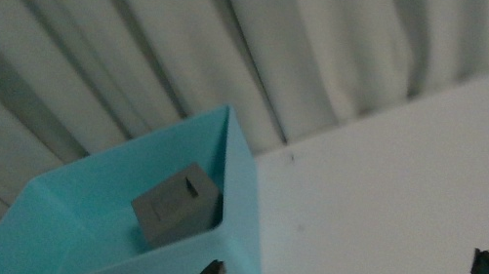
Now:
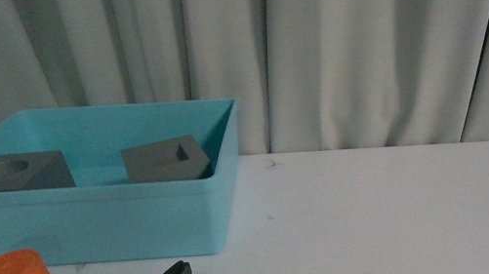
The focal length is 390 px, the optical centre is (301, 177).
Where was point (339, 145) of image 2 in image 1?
[355, 112]
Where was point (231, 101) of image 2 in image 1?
[226, 108]
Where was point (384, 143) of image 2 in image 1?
[405, 94]
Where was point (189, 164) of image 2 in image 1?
[200, 201]
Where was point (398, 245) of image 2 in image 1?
[446, 229]
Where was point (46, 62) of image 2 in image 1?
[34, 125]
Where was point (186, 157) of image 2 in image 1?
[196, 193]
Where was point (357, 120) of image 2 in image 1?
[369, 80]
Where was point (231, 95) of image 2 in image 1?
[225, 98]
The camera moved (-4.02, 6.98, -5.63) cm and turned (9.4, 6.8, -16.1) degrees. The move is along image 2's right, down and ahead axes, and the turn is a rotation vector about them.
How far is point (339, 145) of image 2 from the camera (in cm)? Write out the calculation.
Match in image 1: (355, 112)
Lens distortion: small
Corrected for the turn = (355, 112) rotated by (-9.4, -6.8, 16.1) degrees = (315, 187)
Shift in y = 187 - 145 = 42 px
Pixels from centre = 187 - 177 = 10 px
Depth = (focal length * move down - pixels from centre * move ahead) / shift = (390 * 6.98 - 10 * (-5.63)) / 42 = (2722.2 - (-56.3)) / 42 = 2778.5 / 42 = 66.2 cm
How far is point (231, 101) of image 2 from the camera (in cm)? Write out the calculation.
Match in image 1: (226, 108)
Lens distortion: small
Corrected for the turn = (226, 108) rotated by (-9.4, -6.8, 16.1) degrees = (193, 146)
Shift in y = 146 - 101 = 45 px
Pixels from centre = 146 - 177 = -31 px
Depth = (focal length * move down - pixels from centre * move ahead) / shift = (390 * 6.98 - (-31) * (-5.63)) / 45 = (2722.2 - 174.53) / 45 = 2547.67 / 45 = 56.6 cm
